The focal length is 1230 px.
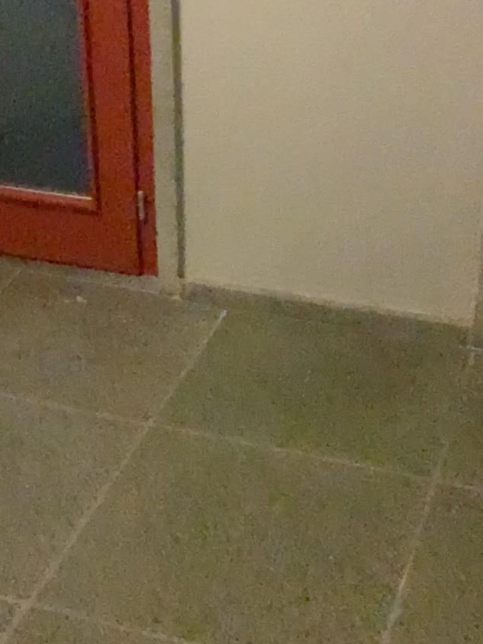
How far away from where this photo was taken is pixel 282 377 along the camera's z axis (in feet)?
10.7

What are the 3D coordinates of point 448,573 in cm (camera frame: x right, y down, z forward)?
(44, 53, 262)

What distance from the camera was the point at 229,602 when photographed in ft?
8.37

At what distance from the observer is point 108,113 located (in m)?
3.47

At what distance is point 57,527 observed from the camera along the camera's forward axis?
275 cm

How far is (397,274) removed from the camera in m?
3.42

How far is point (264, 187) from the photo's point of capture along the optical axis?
3.43 meters

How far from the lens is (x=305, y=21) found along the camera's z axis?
3.15 metres

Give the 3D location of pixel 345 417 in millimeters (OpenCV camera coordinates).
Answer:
(261, 242, 3101)

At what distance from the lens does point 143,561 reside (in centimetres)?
266

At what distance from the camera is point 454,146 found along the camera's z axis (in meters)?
3.20

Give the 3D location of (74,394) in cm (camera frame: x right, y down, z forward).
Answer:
(-44, 19, 320)
